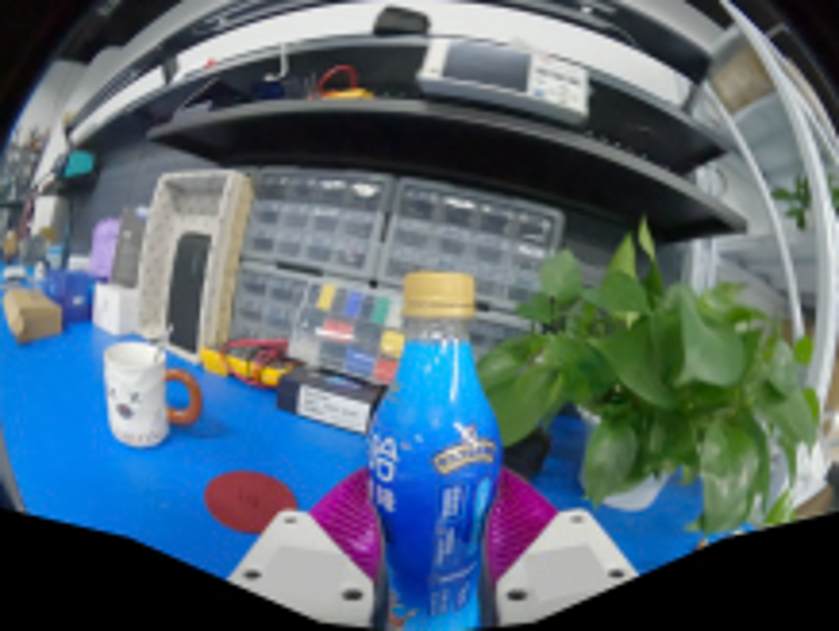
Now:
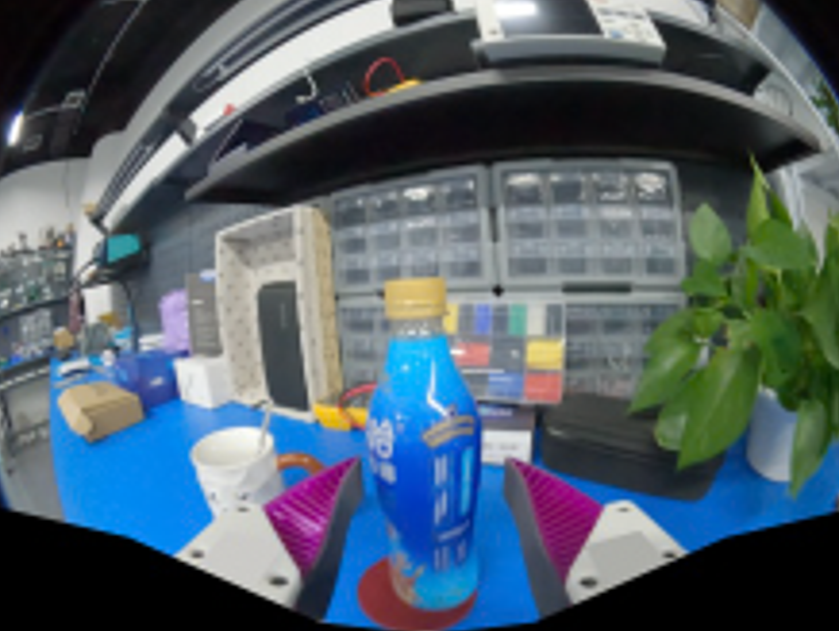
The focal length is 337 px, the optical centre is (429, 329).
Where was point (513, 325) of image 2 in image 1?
[376, 314]
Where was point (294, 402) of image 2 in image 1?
[185, 343]
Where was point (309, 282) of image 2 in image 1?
[223, 240]
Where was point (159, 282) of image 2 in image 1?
[98, 207]
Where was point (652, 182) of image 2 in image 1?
[536, 224]
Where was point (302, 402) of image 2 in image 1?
[191, 344]
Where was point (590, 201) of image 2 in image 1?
[474, 228]
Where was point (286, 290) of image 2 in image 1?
[202, 242]
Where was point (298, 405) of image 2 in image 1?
[187, 347]
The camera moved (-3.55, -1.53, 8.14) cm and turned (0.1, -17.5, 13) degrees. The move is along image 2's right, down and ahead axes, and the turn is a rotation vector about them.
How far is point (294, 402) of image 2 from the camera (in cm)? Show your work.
Match in image 1: (185, 343)
Lens distortion: too large to triangulate
Depth by eye ≈ 53.3 cm
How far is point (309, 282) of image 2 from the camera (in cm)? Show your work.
Match in image 1: (223, 240)
Lens distortion: too large to triangulate
Depth by eye ≈ 49.3 cm
